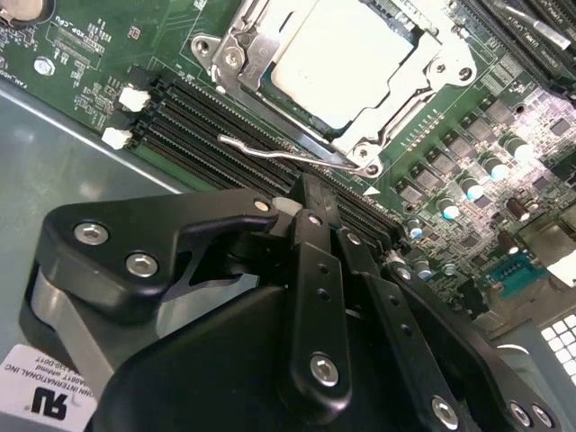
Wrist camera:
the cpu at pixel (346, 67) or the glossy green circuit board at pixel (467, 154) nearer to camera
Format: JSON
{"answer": "cpu"}
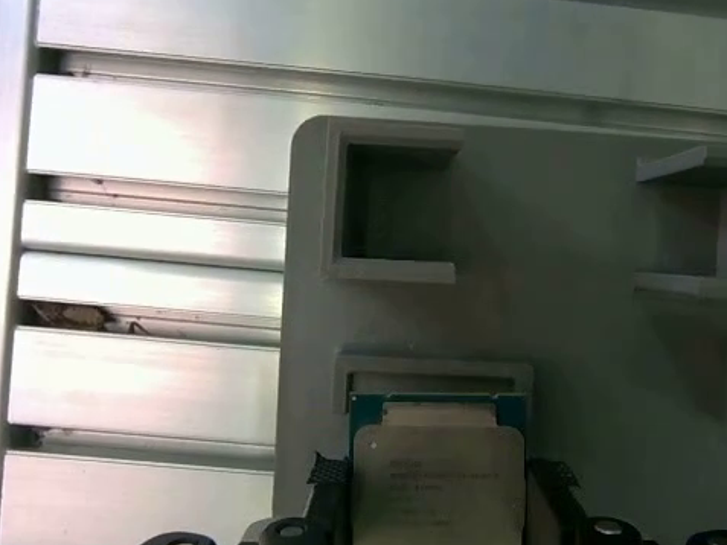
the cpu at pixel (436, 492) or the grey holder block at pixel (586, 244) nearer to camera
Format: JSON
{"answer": "cpu"}
